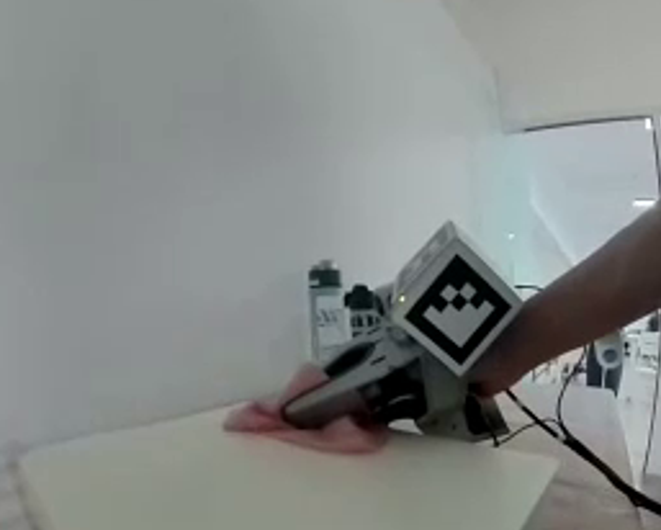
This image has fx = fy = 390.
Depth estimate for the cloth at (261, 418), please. 31.0 cm.
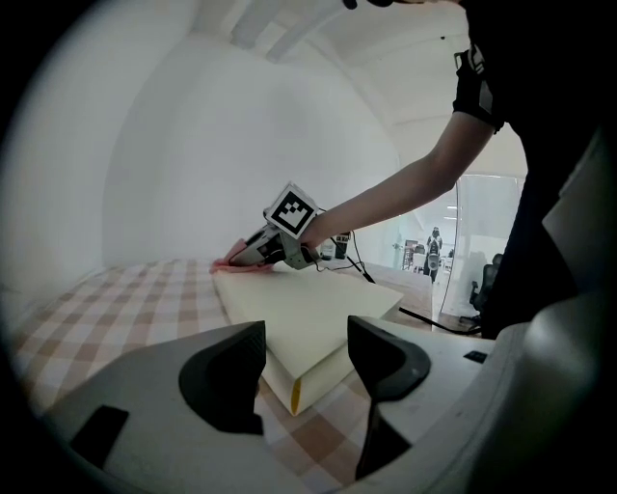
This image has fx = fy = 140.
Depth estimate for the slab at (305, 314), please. 14.4 cm.
